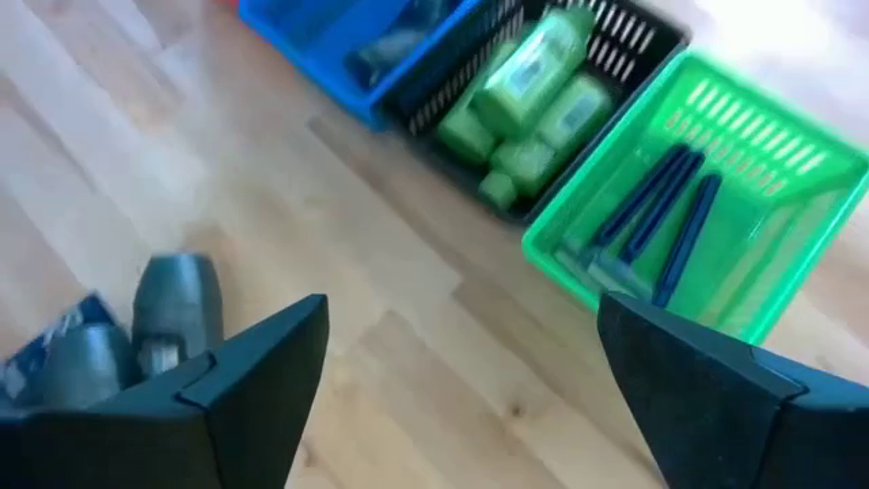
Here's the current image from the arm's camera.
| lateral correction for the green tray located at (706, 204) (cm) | 15.2 right |
